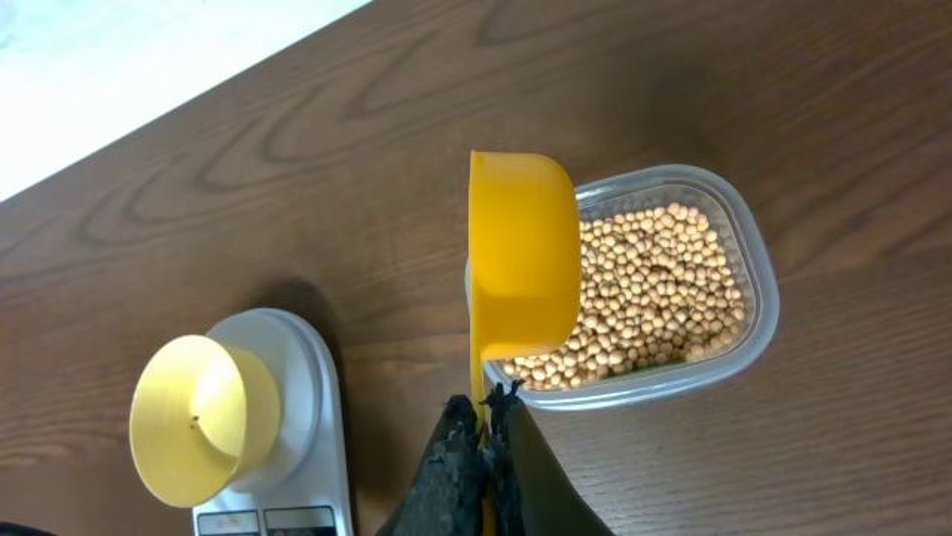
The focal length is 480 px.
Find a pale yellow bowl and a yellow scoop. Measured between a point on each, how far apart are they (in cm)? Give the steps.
Pale yellow bowl: at (206, 402), depth ≈ 39.1 cm
Yellow scoop: at (524, 209), depth ≈ 10.3 cm
Gap across the image ≈ 25.9 cm
Depth gap = 39.1 - 10.3 = 28.8 cm
Total distance = √(gap across the image² + depth gap²) = √(25.9² + 28.8²) = 38.7 cm
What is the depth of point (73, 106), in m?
0.502
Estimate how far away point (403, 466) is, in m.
0.367
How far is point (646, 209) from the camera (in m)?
0.291
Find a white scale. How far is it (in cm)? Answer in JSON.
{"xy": [289, 499], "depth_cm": 37.4}
